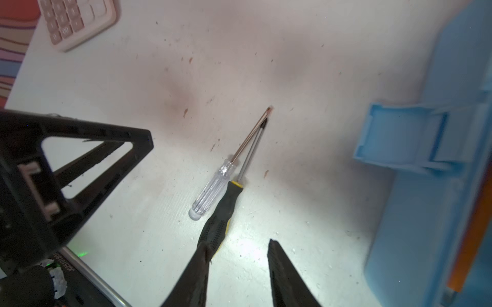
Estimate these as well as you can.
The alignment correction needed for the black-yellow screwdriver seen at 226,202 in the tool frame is 1 cm to the left and 4 cm down.
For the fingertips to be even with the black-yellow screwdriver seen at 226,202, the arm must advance 8 cm.
